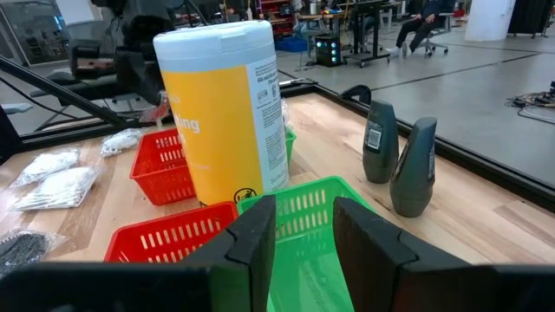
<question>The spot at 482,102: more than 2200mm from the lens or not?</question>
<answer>Yep.</answer>
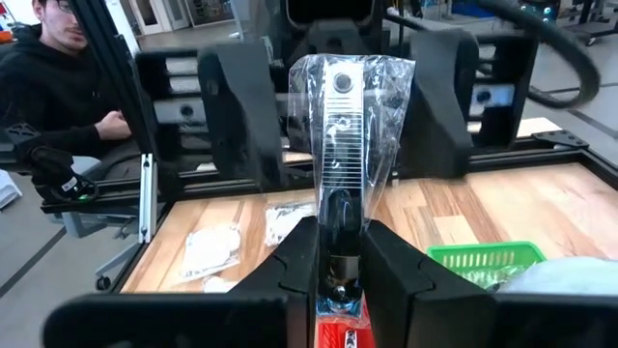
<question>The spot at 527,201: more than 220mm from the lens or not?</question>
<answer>Yep.</answer>
